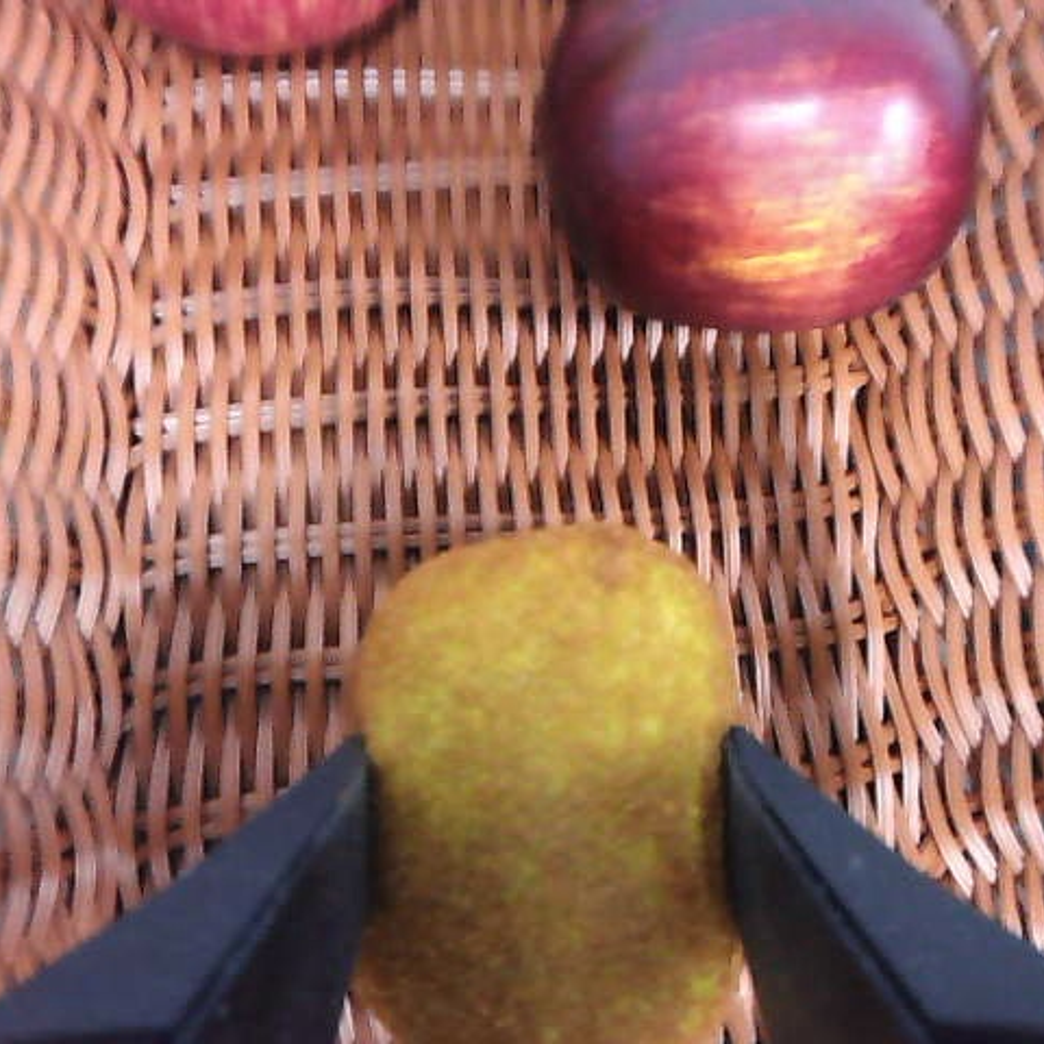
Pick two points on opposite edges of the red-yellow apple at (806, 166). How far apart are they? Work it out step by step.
Physical size ≈ 6.4 cm
Edge pixels: (547, 166), (977, 166)
Apparent size = 977 - 547 = 430 px
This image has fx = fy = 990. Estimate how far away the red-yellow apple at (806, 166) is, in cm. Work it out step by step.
Depth = focal length · physical size / apparent size = 990 · 6.4 / 430 = 14.7 cm
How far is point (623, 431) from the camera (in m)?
0.178
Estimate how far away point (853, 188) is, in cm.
13.5
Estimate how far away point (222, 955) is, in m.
0.077
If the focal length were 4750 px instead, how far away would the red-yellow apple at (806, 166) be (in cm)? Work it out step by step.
Depth = focal length · physical size / apparent size = 4750 · 6.4 / 430 = 70.7 cm
